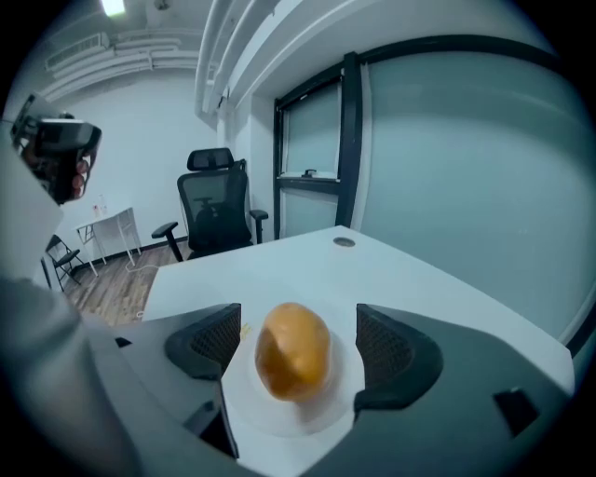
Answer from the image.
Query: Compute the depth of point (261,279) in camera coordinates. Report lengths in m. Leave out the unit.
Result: 0.272
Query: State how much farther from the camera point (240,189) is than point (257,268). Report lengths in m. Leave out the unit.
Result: 0.728
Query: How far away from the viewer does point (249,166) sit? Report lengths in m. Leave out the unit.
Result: 1.385
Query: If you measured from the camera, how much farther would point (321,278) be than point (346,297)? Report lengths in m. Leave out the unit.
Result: 0.048
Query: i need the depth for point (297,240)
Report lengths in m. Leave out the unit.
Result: 0.434
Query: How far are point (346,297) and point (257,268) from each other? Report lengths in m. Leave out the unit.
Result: 0.194
